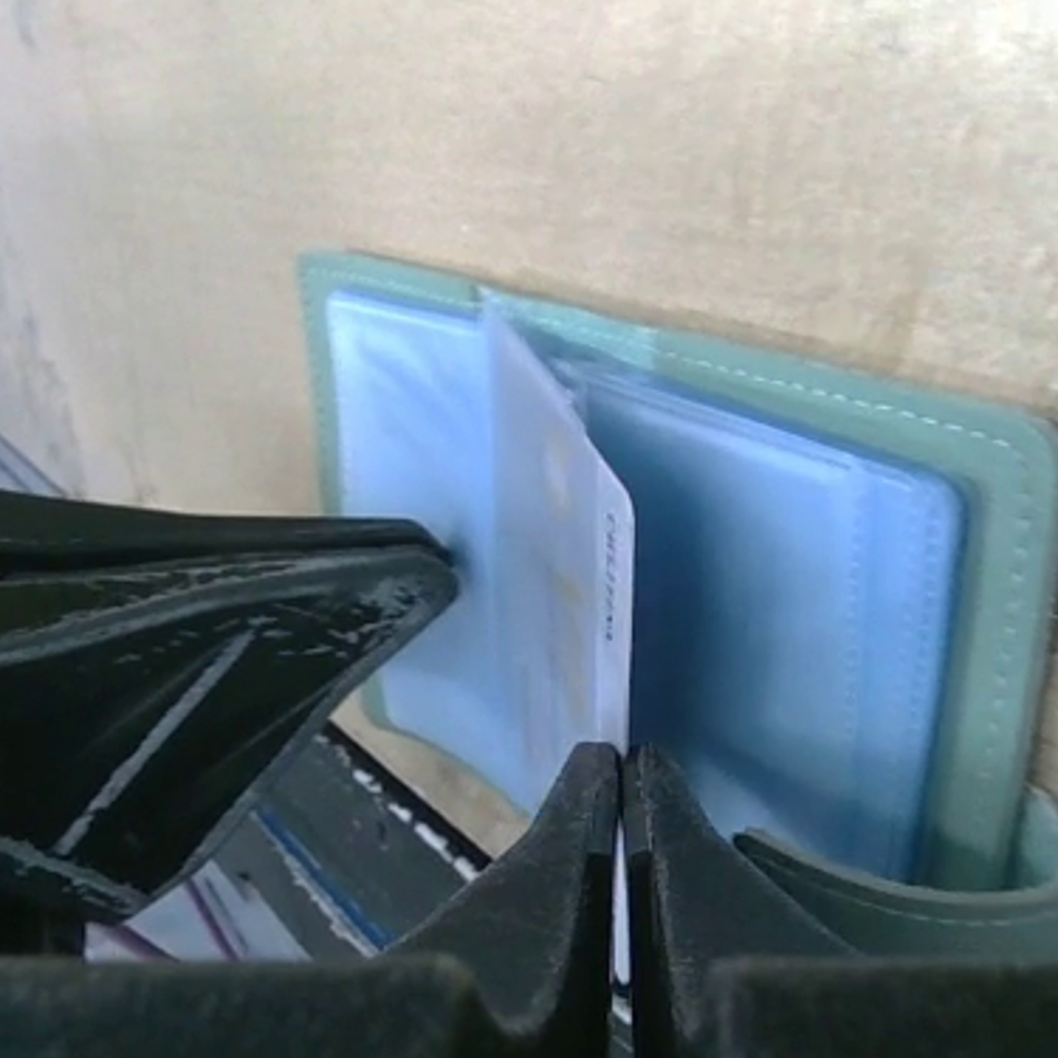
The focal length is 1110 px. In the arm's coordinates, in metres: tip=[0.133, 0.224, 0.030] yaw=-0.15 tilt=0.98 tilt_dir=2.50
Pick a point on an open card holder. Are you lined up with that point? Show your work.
Open card holder: pixel (1011, 605)
Going straight down, the gripper lands at: (698, 728)
Offset right in the image ≈ 0.042 m
Offset up in the image ≈ 0.034 m
Image right, in the arm's axes = (cos(yaw), sin(yaw)) = (cos(-0.15), sin(-0.15)) = (0.989, -0.149)
Image up, in the arm's axes = (-sin(yaw), cos(yaw)) = (0.149, 0.989)
Move = offset right × image right + offset up × image up = 0.042 × (0.989, -0.149) + 0.034 × (0.149, 0.989) = (0.047, 0.027) m
Goal = tip + move = (0.133, 0.224) + (0.047, 0.027) = (0.180, 0.251) m
Distance to move = √(0.047² + 0.027²) = 0.054 m
Lined up (within 0.02 m)? 0.054 ≥ 0.02, so no
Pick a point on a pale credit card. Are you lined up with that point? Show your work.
Pale credit card: pixel (554, 560)
Going straight down, the gripper lands at: (698, 728)
Offset right in the image ≈ -0.027 m
Offset up in the image ≈ 0.018 m
Image right, in the arm's axes = (cos(yaw), sin(yaw)) = (cos(-0.15), sin(-0.15)) = (0.989, -0.149)
Image up, in the arm's axes = (-sin(yaw), cos(yaw)) = (0.149, 0.989)
Move = offset right × image right + offset up × image up = -0.027 × (0.989, -0.149) + 0.018 × (0.149, 0.989) = (-0.024, 0.022) m
Goal = tip + move = (0.133, 0.224) + (-0.024, 0.022) = (0.109, 0.246) m
Distance to move = √((-0.024)² + 0.022²) = 0.033 m
Lined up (within 0.02 m)? 0.033 ≥ 0.02, so no
